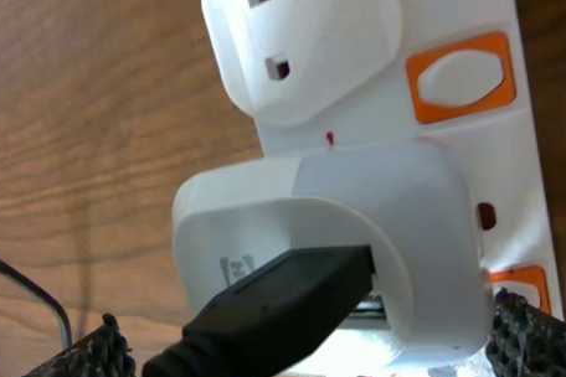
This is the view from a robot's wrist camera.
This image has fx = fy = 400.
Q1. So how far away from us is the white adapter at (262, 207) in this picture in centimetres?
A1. It's 7.6 cm away.

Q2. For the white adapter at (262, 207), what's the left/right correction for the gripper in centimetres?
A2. Approximately 0.6 cm left.

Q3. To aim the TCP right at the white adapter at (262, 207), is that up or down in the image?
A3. Up, in the image.

